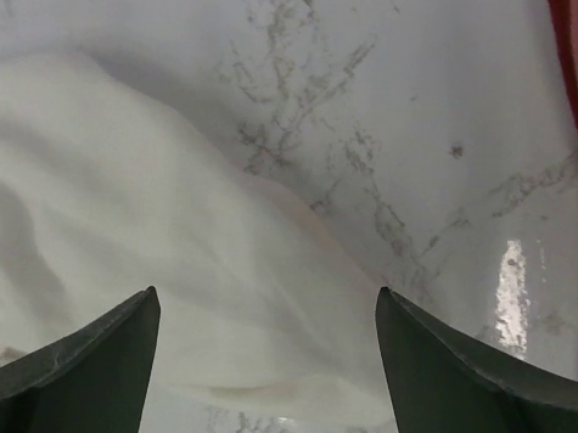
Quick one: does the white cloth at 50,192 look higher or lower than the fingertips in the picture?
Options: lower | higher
higher
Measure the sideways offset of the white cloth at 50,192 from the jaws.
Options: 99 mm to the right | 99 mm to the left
99 mm to the left
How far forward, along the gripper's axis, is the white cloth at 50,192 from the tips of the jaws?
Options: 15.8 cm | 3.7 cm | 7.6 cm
7.6 cm
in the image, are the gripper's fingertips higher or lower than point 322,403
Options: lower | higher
higher
